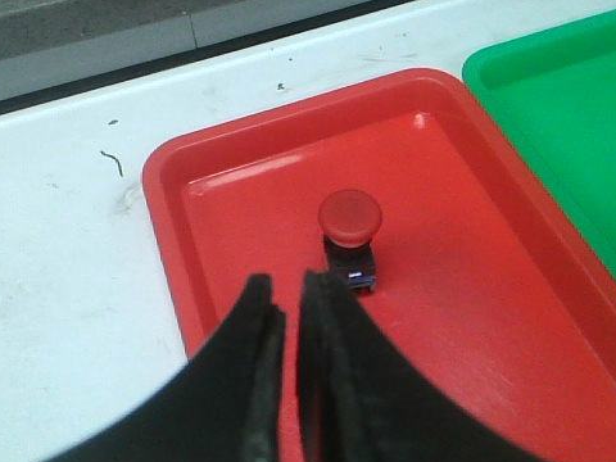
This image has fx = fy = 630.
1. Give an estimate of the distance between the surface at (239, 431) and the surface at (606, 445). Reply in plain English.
The estimated distance from the surface at (606, 445) to the surface at (239, 431) is 36.2 centimeters.
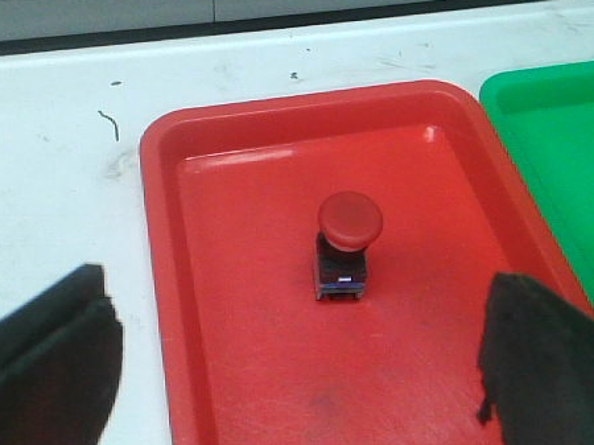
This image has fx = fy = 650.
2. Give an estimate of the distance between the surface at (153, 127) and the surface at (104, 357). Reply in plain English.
The estimated distance from the surface at (104, 357) to the surface at (153, 127) is 38.1 centimeters.
